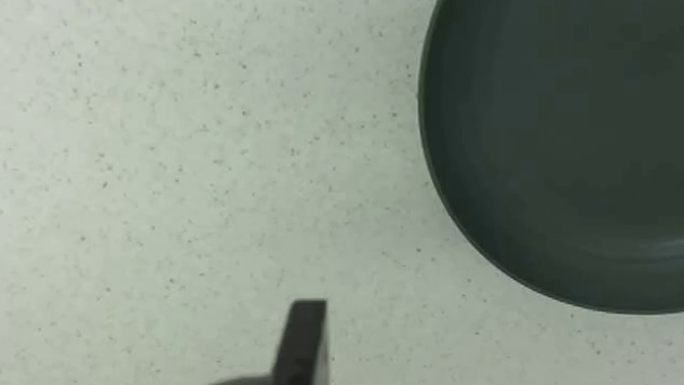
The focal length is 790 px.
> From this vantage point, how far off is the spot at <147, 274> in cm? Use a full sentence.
The camera is separated from the spot at <147, 274> by 44.8 cm.
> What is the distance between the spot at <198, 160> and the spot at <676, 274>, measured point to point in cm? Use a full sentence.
Measured point to point, the spot at <198, 160> and the spot at <676, 274> are 26.5 cm apart.
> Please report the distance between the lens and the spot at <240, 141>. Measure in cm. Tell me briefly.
The spot at <240, 141> sits 40.8 cm from the camera.
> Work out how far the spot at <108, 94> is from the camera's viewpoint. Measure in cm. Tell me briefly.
The camera depth at the spot at <108, 94> is 39.8 cm.
